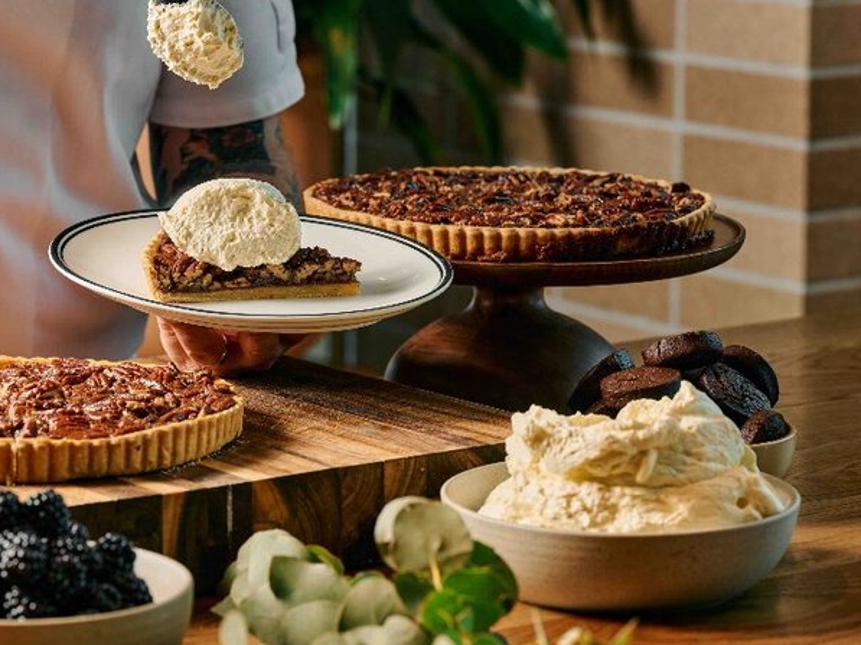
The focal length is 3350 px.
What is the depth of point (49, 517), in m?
1.503
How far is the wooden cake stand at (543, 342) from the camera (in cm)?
197.8
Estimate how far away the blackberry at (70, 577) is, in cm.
148.1
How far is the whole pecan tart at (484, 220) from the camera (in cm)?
204.1
